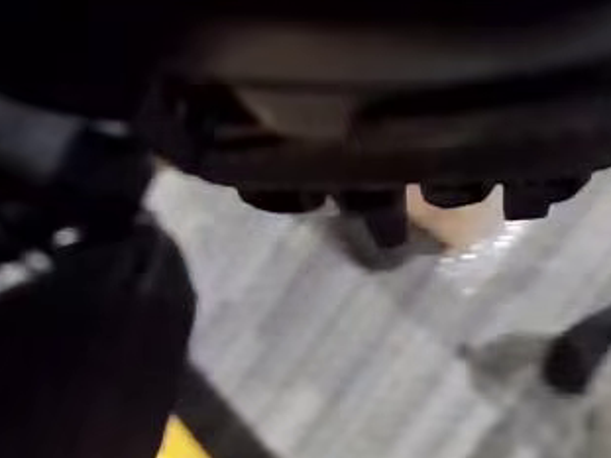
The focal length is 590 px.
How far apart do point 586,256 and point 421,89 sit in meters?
0.565

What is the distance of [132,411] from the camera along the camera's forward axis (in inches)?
2.77

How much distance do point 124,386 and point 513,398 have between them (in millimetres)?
569

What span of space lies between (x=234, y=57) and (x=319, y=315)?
640 mm

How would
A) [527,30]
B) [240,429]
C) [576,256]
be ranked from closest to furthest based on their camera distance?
[527,30] < [576,256] < [240,429]

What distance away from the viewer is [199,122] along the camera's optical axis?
2.63 inches

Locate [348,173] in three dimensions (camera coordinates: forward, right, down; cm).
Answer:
(7.8, 0.6, -0.7)

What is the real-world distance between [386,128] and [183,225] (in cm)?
75.5

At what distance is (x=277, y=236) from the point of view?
73.2 centimetres

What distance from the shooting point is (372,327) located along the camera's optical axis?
2.141 ft

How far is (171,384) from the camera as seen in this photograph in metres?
0.076

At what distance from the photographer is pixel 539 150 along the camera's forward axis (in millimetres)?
72

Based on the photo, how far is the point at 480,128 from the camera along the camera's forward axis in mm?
67

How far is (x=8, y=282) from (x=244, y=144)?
0.099 feet

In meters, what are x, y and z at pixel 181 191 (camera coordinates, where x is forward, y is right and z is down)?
(0.817, -0.163, -0.046)

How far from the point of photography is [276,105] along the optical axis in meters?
0.065

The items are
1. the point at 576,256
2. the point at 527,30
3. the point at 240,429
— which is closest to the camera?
the point at 527,30

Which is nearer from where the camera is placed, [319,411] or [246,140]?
[246,140]

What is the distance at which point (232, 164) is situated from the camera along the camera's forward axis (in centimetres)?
7.7

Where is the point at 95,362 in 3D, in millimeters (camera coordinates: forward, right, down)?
(63, -22, 14)

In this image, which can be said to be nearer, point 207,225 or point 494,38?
point 494,38
